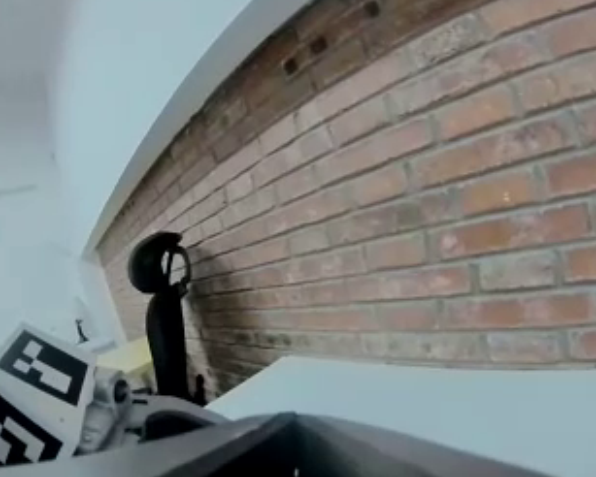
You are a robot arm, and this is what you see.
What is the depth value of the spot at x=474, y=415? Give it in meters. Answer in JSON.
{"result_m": 0.303}
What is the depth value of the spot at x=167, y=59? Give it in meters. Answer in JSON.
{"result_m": 0.568}
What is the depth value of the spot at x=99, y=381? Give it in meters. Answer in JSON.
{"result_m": 0.165}
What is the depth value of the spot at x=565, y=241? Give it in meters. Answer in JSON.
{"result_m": 0.297}
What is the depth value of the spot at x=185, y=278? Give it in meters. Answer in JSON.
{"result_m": 0.817}
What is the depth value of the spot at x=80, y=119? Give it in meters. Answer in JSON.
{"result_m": 1.113}
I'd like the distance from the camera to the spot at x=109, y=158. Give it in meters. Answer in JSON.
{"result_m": 0.911}
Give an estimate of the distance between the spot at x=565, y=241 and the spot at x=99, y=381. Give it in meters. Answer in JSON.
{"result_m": 0.505}
